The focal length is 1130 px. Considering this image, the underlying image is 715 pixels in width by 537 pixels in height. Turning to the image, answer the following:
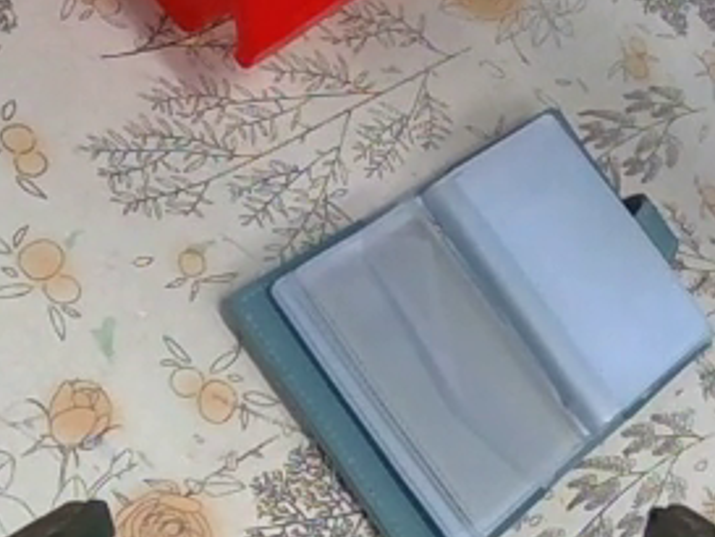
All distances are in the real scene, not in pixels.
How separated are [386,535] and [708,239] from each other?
19.7 centimetres

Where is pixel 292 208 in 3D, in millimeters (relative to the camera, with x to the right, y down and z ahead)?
(-20, -18, 354)

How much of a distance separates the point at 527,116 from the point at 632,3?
0.305 ft

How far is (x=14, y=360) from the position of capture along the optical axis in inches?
11.58

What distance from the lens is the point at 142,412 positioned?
11.96 inches

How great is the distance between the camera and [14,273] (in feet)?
0.997

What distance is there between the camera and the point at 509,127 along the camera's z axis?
0.413 meters

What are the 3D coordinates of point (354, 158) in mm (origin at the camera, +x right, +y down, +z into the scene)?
(0, -35, 373)

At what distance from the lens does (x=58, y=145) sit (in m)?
0.327

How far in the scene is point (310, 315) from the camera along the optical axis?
1.074 ft

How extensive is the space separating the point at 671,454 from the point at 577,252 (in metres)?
0.078

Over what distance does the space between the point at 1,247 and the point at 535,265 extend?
16.6cm

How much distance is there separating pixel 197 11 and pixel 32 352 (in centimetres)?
12.0

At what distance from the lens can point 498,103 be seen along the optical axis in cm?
41.5

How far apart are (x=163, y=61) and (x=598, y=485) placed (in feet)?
0.633

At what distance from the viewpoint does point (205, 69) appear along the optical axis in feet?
1.185

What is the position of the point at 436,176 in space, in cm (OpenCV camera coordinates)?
(2.7, -3.0, 38.7)

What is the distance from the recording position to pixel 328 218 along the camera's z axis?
359 mm
